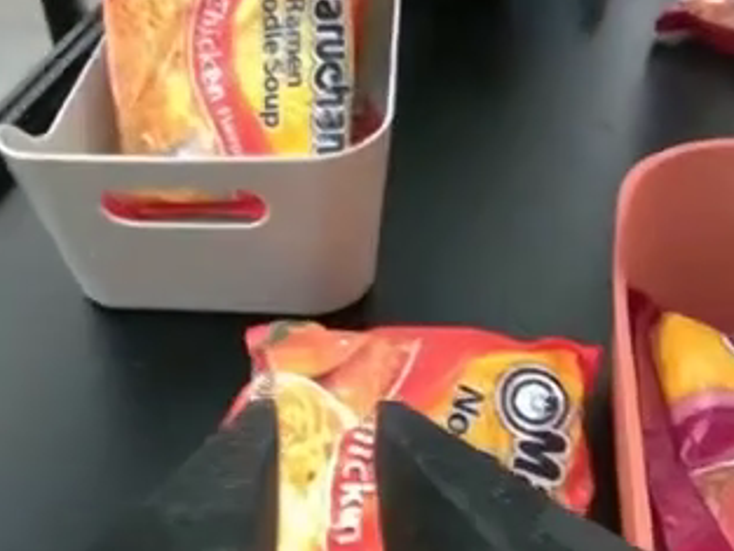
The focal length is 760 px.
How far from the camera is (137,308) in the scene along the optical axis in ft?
0.967

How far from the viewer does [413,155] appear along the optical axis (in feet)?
1.197

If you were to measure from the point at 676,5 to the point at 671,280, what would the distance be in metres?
0.227

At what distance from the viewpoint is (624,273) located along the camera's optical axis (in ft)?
0.761

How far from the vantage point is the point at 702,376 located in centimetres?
21.3

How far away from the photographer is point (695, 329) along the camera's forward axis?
0.227 m

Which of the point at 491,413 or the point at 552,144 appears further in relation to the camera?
the point at 552,144

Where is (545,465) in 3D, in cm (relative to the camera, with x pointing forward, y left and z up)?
(22.2, -4.9, -5.4)

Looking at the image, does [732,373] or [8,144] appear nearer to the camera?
[732,373]

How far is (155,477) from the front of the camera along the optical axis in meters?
0.248

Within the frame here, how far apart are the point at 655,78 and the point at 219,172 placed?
10.13 inches

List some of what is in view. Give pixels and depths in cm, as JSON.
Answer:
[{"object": "orange noodle packet", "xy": [435, 371], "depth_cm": 23.5}]

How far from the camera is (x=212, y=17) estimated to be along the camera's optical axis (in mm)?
314

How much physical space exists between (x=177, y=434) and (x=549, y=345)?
128mm

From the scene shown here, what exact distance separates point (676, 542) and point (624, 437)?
2.9cm

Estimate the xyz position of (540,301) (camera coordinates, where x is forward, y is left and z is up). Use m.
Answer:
(0.300, -0.064, -0.010)

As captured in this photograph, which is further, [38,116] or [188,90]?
[38,116]

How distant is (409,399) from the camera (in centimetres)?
22.8
